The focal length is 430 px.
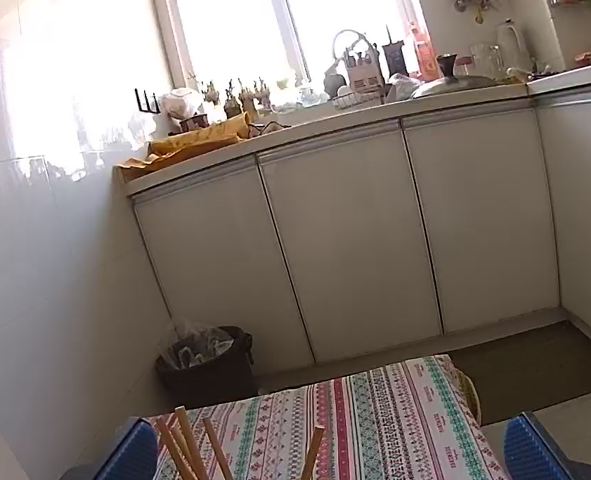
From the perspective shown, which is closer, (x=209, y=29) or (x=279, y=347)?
(x=279, y=347)

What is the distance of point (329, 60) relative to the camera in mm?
1715

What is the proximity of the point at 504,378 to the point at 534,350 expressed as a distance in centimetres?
16.9

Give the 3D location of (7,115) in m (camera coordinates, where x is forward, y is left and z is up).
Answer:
(0.736, 0.603, 0.280)

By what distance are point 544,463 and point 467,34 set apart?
179.3cm

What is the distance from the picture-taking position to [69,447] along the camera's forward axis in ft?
2.218

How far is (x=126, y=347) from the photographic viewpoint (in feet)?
3.285

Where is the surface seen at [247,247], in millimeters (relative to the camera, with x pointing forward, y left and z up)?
(1220, 135, -20)

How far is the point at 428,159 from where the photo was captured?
1122 millimetres

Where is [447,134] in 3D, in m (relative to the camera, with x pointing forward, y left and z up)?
(1.101, -0.404, 0.295)

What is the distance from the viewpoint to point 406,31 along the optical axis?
5.329 ft

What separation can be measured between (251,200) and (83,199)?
0.454 meters

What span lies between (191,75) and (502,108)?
1294mm

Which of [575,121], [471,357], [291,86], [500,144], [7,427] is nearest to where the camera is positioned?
[7,427]

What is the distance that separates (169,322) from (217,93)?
958 mm

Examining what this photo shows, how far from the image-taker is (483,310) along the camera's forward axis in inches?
47.16

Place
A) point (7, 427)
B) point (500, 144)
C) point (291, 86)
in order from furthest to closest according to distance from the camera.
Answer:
point (291, 86)
point (500, 144)
point (7, 427)

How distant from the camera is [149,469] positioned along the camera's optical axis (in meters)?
0.096

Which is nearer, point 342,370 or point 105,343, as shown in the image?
point 105,343

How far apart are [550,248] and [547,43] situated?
776 millimetres

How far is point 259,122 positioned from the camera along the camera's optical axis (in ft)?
5.137

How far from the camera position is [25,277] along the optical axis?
2.345 ft

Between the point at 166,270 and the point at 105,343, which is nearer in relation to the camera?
the point at 105,343
